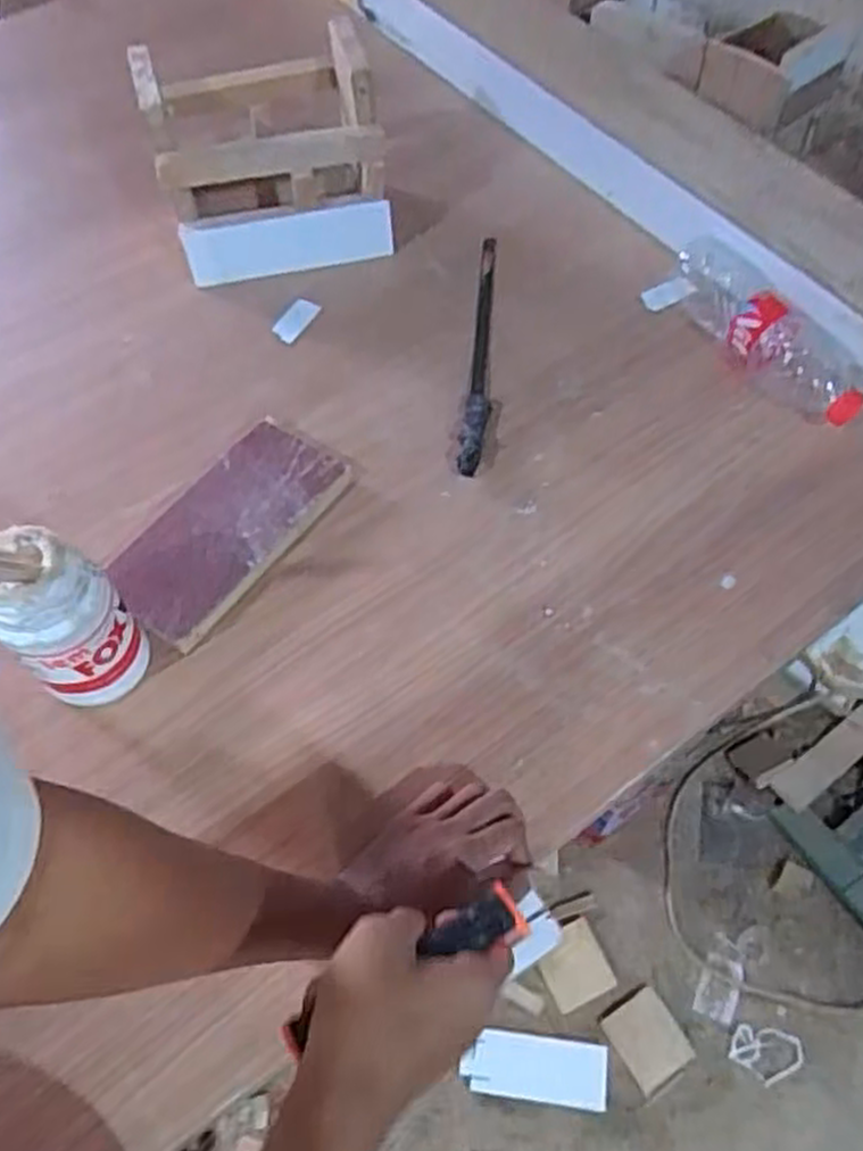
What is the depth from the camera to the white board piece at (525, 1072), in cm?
120.6
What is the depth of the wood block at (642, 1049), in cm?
122.9
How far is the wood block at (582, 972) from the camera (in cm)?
127.5
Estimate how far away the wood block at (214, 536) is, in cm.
71.9
